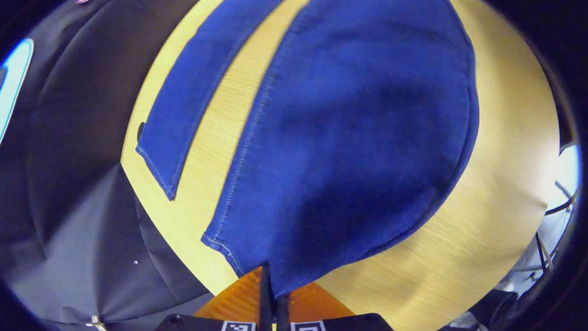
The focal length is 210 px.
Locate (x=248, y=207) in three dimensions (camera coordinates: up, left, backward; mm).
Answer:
(-32, 31, -131)

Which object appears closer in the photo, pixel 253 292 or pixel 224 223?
pixel 253 292

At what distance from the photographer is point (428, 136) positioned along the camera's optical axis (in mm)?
80

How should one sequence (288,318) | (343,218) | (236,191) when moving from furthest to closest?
(236,191)
(343,218)
(288,318)

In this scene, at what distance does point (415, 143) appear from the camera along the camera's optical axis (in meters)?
0.083

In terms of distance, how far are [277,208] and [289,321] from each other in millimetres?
74

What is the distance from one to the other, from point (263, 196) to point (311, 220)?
36 millimetres

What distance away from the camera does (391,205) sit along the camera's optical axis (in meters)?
0.087

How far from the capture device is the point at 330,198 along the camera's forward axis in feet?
0.339

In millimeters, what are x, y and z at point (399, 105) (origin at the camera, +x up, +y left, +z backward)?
(33, -52, -86)

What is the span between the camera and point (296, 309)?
7.2cm

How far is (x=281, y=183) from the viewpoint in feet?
0.392

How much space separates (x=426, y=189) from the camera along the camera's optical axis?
8.0 centimetres

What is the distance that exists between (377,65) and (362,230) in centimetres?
9.7

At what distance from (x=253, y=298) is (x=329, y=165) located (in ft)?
0.285

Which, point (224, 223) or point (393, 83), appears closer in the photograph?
point (393, 83)

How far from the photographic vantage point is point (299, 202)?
112 millimetres

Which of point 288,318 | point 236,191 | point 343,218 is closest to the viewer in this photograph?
point 288,318

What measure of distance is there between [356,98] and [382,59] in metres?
0.031

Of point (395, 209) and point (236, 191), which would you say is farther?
point (236, 191)

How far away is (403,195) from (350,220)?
0.030m

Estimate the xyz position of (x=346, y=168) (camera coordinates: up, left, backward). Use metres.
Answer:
(-0.001, -0.026, -0.100)

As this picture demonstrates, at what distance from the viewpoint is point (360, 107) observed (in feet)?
0.315
